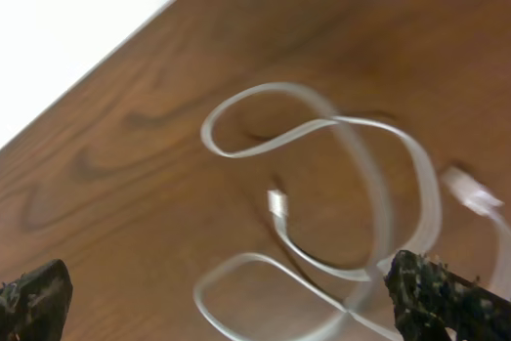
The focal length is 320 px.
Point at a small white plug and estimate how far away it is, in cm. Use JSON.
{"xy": [472, 193], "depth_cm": 20.5}
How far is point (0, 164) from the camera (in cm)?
35.9
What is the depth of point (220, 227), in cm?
26.4
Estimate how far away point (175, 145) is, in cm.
28.2
